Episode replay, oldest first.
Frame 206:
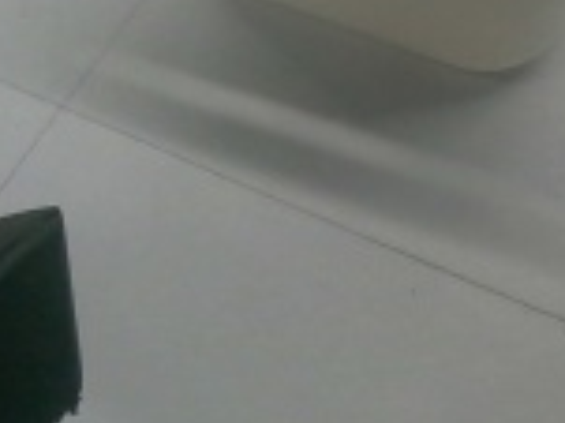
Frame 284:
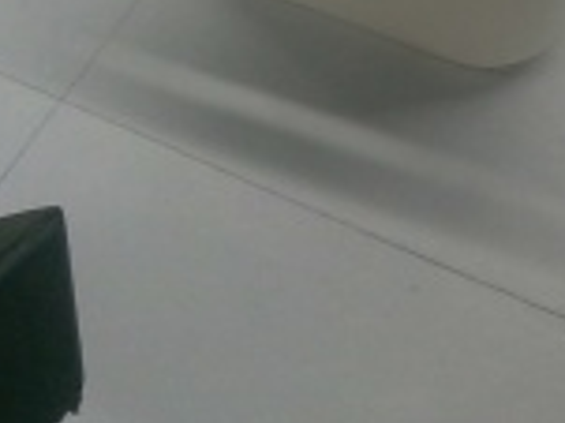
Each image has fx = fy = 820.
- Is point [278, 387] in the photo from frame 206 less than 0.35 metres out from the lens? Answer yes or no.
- yes
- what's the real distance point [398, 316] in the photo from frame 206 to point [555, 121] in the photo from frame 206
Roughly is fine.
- The vector from point [398, 316] in the photo from frame 206 to point [555, 121] in the photo from frame 206 has a length of 0.06 metres.
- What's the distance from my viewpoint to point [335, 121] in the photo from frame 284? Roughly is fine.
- Seen from the camera, point [335, 121] in the photo from frame 284 lies at a depth of 0.18 metres.
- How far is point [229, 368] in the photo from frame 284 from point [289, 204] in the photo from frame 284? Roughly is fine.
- The direct distance between point [229, 368] in the photo from frame 284 and point [289, 204] in the photo from frame 284 works out to 0.04 metres.
